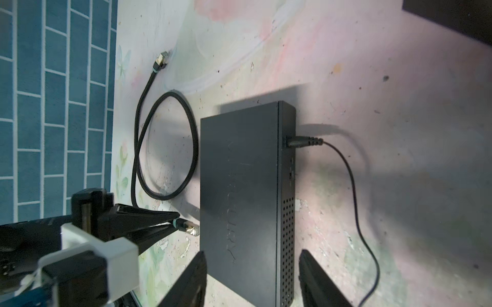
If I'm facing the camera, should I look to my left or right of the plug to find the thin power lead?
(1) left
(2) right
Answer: (1)
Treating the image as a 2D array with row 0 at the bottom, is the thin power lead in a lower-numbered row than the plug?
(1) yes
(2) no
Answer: (2)
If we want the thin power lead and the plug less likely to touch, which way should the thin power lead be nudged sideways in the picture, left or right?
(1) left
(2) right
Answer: (2)
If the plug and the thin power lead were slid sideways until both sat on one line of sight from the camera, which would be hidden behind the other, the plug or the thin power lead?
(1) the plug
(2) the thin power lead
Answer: (1)
